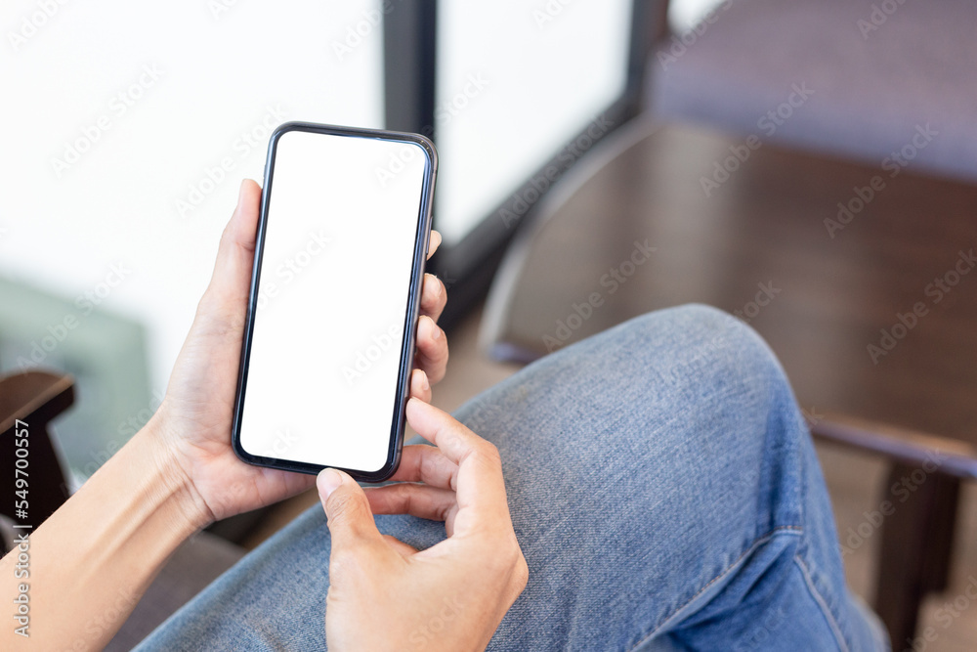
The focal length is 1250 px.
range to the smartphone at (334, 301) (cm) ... 52
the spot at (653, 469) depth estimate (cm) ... 53
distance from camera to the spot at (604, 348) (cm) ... 57
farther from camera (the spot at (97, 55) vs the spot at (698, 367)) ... spot at (97, 55)
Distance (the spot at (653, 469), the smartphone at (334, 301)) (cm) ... 15
